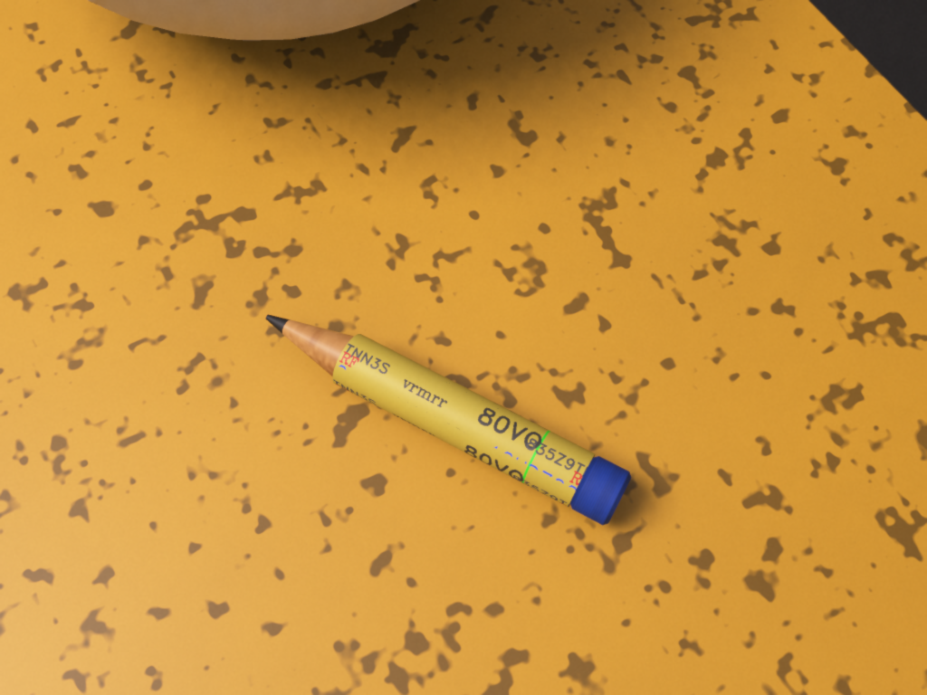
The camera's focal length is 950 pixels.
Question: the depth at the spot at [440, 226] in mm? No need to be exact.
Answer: 264 mm

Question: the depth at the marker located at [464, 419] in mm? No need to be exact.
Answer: 225 mm

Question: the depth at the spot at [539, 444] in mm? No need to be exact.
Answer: 222 mm

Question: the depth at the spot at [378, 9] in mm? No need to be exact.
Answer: 247 mm

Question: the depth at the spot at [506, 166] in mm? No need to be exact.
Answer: 272 mm

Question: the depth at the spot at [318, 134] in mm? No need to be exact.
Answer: 277 mm

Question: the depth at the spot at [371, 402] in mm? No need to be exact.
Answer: 234 mm

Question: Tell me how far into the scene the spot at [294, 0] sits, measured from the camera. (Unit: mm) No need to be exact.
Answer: 226 mm

